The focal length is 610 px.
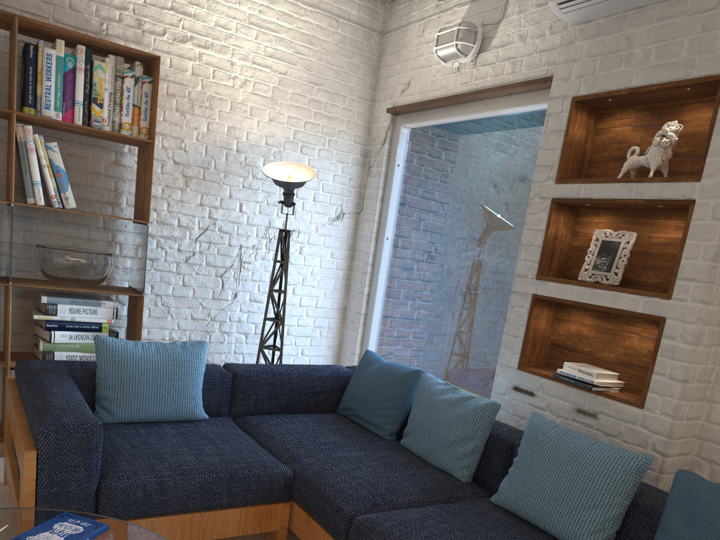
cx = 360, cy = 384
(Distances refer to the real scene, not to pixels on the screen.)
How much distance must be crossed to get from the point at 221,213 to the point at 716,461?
313 cm

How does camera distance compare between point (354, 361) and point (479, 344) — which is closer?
point (479, 344)

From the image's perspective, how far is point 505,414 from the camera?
3.07 metres

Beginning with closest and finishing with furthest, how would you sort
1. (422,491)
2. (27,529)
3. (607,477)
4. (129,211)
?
(27,529), (607,477), (422,491), (129,211)

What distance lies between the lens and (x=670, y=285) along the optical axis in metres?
2.36

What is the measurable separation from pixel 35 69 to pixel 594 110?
2.69m

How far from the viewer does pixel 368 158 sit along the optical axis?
4413mm

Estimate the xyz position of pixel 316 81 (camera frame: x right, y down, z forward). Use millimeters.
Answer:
(-294, -2027, 4099)

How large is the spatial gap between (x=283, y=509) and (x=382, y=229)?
2380 millimetres

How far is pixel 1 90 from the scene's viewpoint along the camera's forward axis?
10.6ft

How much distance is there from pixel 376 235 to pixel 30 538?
10.6ft

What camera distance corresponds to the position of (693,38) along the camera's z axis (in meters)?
2.28

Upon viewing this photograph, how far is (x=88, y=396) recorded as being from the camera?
9.37 ft

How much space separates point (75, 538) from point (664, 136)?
257 cm

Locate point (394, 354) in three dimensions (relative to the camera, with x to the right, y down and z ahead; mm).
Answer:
(244, -212, 4304)

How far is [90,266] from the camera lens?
3.30 meters

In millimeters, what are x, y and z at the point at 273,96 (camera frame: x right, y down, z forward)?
(-563, -1865, 3974)

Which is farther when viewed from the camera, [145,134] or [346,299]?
[346,299]

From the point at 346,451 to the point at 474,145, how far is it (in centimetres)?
203

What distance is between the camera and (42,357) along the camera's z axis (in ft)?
10.8

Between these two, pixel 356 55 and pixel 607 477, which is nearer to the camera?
pixel 607 477

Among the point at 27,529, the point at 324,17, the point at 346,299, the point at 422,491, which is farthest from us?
the point at 346,299

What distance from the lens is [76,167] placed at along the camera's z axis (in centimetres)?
349
